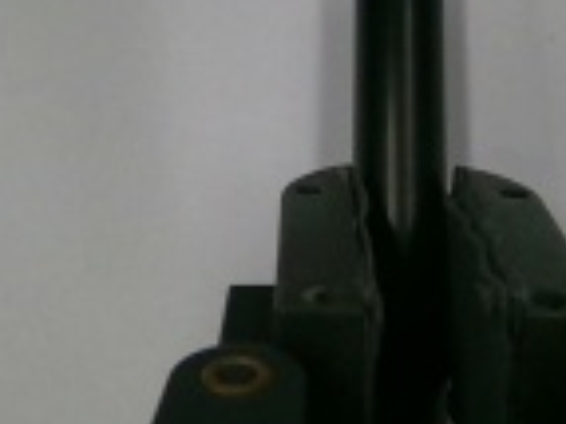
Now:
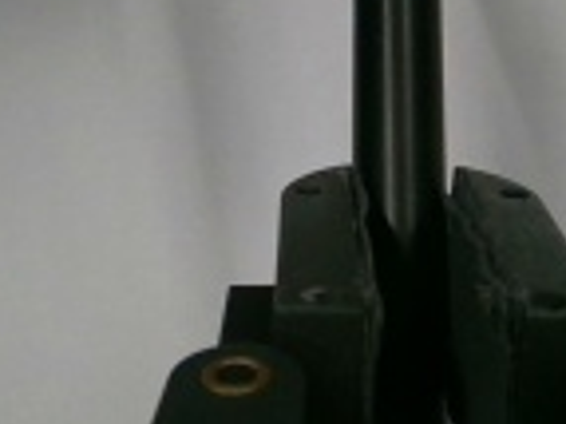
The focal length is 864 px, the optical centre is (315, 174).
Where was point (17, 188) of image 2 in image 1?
[28, 263]
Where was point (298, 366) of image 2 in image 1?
on the gripper
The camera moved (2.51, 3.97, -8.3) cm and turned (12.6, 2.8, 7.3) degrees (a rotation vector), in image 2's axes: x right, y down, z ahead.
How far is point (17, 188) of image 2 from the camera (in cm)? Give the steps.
In image 1: (28, 263)
Lens distortion: small
With the camera's turn undone = (28, 263) rotated by (-12.6, -2.8, -7.3) degrees = (-9, 508)
Shift in y = 508 − 188 = 320 px
Pixels from centre = 508 − 174 = 334 px
Depth = (focal length × move down − pixels from centre × move ahead) ÷ shift = (864 × 3.97 − 334 × (-8.3)) ÷ 320 = (3430.08 − (-2772.2)) ÷ 320 = 6202.28 ÷ 320 = 19.4 cm
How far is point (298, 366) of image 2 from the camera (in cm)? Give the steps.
In image 1: it moves with the camera, so can't triangulate
Estimated depth ≈ 7.0 cm
